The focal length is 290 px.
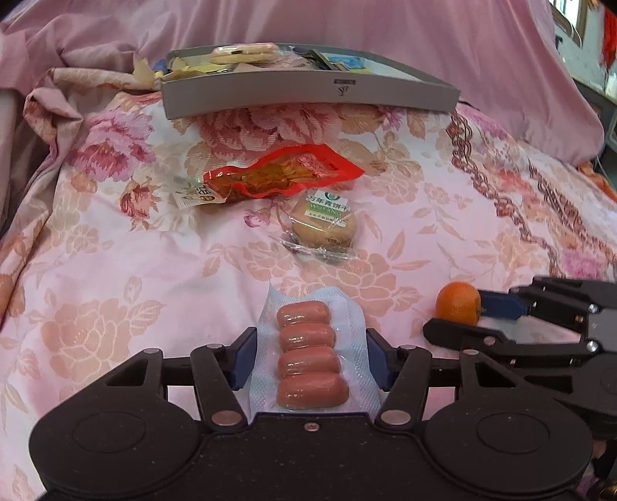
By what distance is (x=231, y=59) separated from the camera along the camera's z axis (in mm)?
226

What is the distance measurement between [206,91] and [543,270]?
35.2 cm

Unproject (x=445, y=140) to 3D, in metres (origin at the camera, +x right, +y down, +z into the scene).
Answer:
(0.180, -0.168, 0.332)

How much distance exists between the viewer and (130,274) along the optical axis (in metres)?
0.17

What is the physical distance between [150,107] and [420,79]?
0.37m

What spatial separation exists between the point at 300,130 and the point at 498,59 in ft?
1.98

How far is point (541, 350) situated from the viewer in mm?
103

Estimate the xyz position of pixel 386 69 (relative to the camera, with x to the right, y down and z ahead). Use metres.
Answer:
(0.129, -0.336, 0.399)

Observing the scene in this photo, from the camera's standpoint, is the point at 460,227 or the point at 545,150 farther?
the point at 545,150

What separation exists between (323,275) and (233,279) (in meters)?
0.06

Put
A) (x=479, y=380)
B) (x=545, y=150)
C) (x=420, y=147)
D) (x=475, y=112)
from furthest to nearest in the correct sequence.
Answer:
(x=545, y=150), (x=475, y=112), (x=420, y=147), (x=479, y=380)

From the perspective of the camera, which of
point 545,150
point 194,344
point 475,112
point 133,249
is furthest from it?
point 545,150

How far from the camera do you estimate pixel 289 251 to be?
0.695ft

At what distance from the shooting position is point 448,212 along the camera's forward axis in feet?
0.89

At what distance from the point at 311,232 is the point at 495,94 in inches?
26.92

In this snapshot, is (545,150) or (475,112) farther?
(545,150)

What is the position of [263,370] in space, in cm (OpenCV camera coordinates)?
(-2.4, 5.2, 13.5)

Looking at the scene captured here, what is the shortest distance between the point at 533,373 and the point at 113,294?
24.1 centimetres

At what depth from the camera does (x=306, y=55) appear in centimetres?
25.3

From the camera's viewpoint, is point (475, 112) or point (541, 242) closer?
point (541, 242)

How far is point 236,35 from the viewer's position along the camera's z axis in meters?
0.35

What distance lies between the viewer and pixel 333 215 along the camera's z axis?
20.8 cm

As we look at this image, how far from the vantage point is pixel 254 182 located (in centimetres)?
23.3
